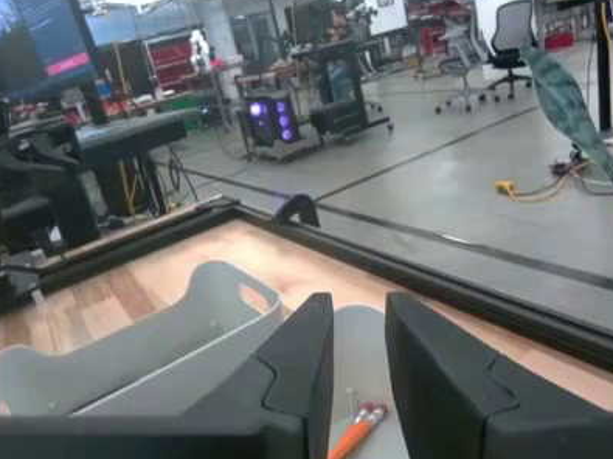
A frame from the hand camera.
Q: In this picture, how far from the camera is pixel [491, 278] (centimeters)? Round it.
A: ~219 cm
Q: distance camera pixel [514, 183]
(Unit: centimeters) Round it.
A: ~316 cm
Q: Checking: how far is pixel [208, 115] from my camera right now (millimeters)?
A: ~5784 mm
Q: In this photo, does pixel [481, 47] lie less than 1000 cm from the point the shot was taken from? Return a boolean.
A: true
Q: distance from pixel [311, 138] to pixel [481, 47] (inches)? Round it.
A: ~92 in
